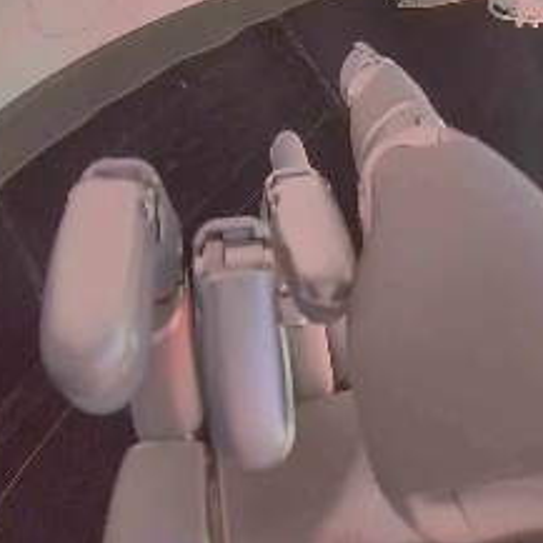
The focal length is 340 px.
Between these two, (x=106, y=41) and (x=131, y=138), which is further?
(x=131, y=138)

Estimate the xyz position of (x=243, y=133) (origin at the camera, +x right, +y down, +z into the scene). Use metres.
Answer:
(-0.082, -0.285, 0.887)

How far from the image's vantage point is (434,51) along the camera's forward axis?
82.0cm

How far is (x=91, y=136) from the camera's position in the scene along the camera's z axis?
74.6cm

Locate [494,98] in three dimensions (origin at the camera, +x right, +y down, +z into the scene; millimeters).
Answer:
(657, -412, 808)

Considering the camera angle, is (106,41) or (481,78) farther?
(481,78)

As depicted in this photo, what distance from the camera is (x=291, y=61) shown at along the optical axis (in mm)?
975

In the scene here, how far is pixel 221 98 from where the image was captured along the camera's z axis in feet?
2.879

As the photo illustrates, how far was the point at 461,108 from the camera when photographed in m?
0.866

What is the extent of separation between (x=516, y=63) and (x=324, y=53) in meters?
0.608

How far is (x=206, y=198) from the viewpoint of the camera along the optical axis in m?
0.833

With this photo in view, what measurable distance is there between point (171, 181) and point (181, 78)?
226 millimetres

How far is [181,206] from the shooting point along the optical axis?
806 millimetres

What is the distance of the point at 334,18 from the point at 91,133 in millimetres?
717

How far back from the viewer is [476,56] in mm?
773

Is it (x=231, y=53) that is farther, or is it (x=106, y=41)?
(x=231, y=53)

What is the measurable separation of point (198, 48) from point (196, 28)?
32 millimetres

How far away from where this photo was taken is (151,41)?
263mm

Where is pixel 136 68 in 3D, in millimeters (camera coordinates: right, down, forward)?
(-128, -133, 278)

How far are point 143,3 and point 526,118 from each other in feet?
3.516

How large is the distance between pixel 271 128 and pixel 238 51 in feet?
0.711
